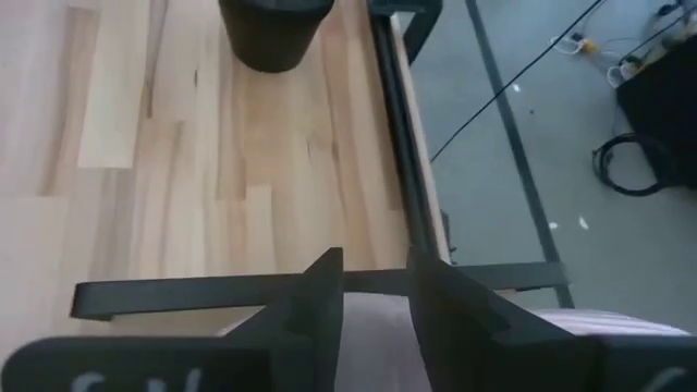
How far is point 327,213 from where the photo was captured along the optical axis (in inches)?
13.42

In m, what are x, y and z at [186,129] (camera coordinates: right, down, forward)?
(-0.152, -0.066, 0.334)

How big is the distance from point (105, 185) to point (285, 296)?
11.69 inches

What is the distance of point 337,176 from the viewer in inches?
14.10

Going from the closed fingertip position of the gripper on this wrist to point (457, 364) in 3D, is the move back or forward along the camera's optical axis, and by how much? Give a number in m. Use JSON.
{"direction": "back", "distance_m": 0.039}

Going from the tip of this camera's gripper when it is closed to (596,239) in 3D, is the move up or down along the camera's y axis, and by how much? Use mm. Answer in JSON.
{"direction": "down", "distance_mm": 155}

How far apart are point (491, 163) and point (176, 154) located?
139.5 cm

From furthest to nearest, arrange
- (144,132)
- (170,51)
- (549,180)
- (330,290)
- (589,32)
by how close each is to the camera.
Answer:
(589,32) > (549,180) > (170,51) > (144,132) > (330,290)

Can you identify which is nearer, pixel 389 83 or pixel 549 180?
pixel 389 83

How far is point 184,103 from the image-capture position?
1.126 feet

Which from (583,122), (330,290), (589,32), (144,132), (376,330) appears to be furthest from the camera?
(589,32)

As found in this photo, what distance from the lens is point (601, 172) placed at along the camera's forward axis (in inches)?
62.46

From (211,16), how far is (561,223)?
1526 millimetres

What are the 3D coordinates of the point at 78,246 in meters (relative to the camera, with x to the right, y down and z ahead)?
(-0.211, 0.038, 0.274)

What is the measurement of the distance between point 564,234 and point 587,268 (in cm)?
15.6

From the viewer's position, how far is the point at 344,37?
1.409 feet

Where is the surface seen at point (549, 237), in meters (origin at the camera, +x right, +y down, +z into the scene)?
(0.820, 0.161, 1.414)

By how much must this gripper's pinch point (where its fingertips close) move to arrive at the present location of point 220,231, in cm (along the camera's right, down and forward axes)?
(-12.1, 1.1, 19.9)

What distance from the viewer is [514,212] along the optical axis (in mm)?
1418

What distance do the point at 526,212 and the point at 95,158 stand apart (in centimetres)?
148.3

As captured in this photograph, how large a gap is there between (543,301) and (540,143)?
0.718 m

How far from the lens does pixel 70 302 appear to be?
259 mm

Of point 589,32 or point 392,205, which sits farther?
point 589,32

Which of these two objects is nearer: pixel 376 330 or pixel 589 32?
pixel 376 330

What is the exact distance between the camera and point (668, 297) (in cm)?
145.4

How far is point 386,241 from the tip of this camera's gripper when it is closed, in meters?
0.241

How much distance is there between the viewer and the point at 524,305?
1274 mm
